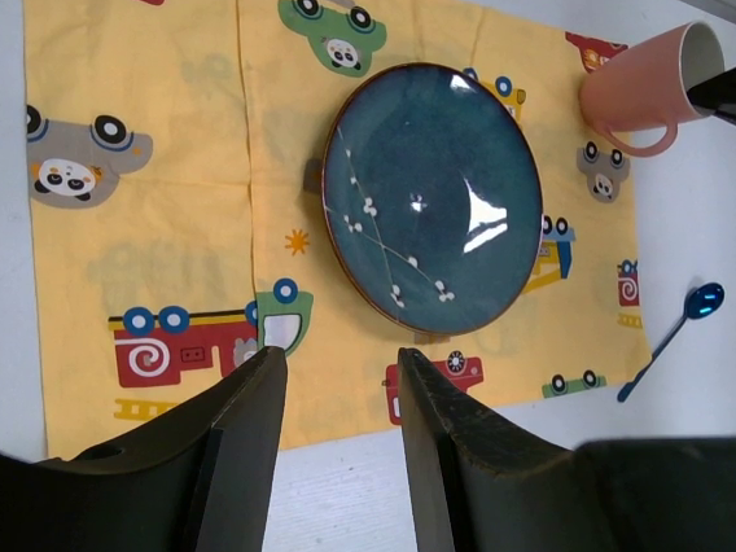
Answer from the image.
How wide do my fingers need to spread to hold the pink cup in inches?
3.2 inches
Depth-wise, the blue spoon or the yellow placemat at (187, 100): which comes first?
the yellow placemat
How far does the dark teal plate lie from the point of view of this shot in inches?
16.5 inches
